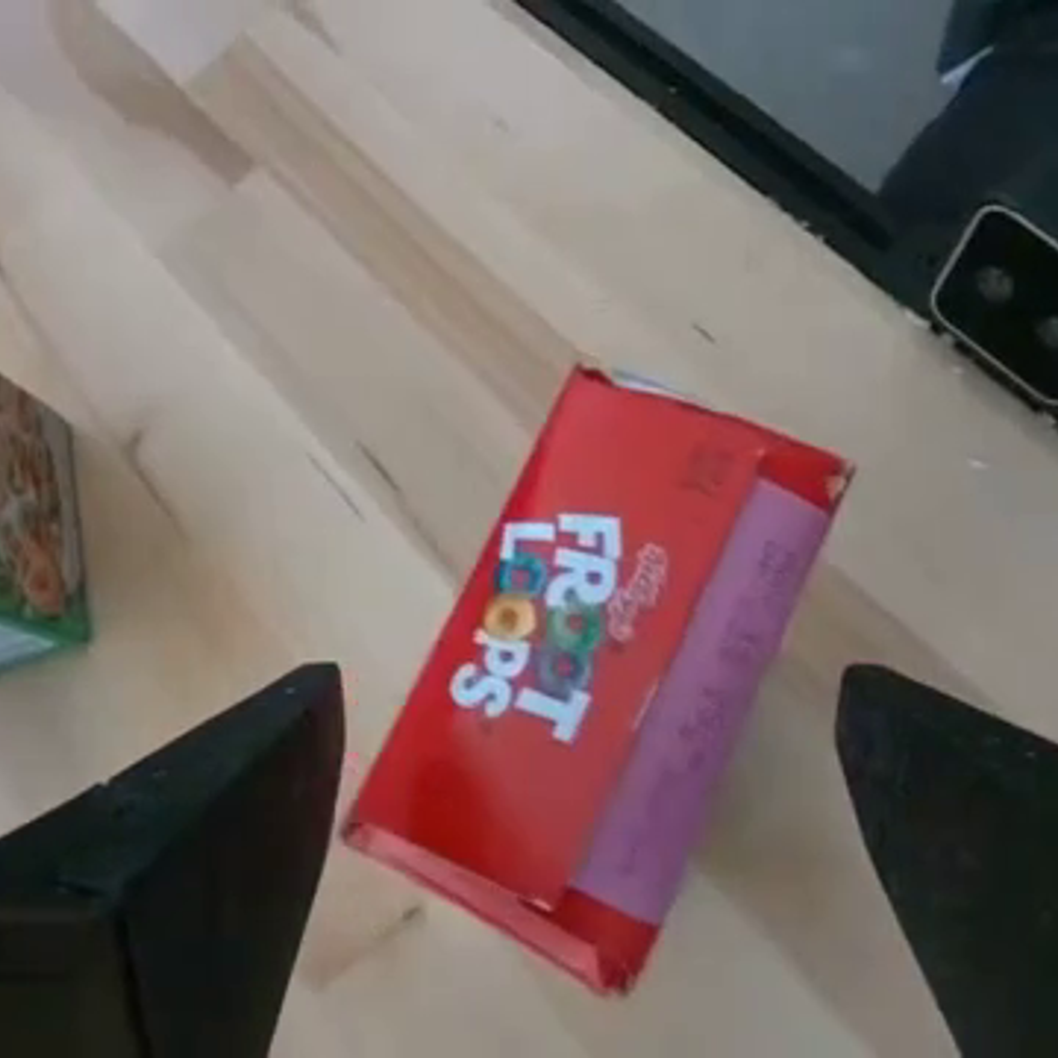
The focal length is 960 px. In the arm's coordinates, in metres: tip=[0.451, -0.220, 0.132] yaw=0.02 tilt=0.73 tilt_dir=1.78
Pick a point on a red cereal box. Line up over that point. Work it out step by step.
Red cereal box: pixel (618, 692)
Spot straight below the gripper: (597, 708)
Offset right in the image ≈ 0.002 m
Offset up in the image ≈ 0.002 m
Image right, in the arm's axes = (cos(yaw), sin(yaw)) = (cos(0.02), sin(0.02)) = (1.000, 0.020)
Image up, in the arm's axes = (-sin(yaw), cos(yaw)) = (-0.020, 1.000)
Move = offset right * image right + offset up * image up = 0.002 * (1.000, 0.020) + 0.002 * (-0.020, 1.000) = (0.002, 0.002) m
New position = tip + move = (0.451, -0.220) + (0.002, 0.002) = (0.453, -0.218) m
Distance to move = sqrt(0.002^2 + 0.002^2) = 0.003 m
Lined up before the move (within 0.02 m)? 0.003 < 0.02, so yes
